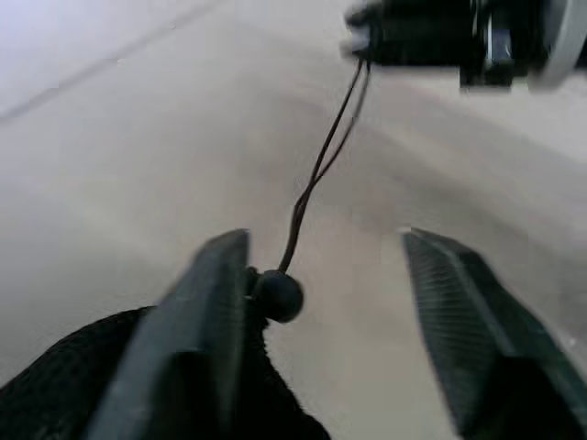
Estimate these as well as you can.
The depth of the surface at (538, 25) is 15.0 centimetres.
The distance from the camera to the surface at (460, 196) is 22.4 centimetres.
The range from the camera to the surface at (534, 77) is 15.9 centimetres.
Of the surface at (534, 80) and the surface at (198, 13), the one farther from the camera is the surface at (198, 13).
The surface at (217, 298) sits 7.0 centimetres from the camera.
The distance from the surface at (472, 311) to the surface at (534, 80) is 14.4 centimetres.
